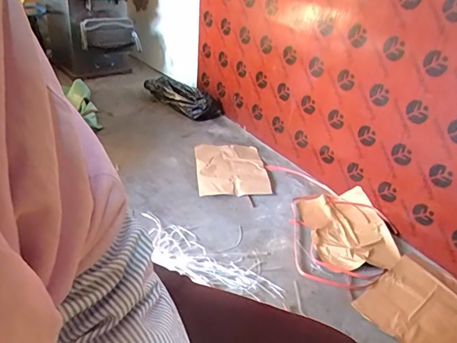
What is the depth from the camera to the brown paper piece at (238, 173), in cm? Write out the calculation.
Edges: (196, 174), (268, 174)
Actual size across the line of sight ≈ 27.8 cm
Apparent size = 268 - 196 = 72 px
Focal length ≈ 420 px
Depth = focal length · actual size / apparent size = 420 · 27.8 / 72 = 162.2 cm
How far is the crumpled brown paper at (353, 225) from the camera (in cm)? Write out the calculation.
Edges: (352, 188), (387, 269)
Actual size across the line of sight ≈ 29.0 cm
Apparent size = √((387 - 352)² + (269 - 188)²) = 88 px
Depth = focal length · actual size / apparent size = 420 · 29.0 / 88 = 138.4 cm
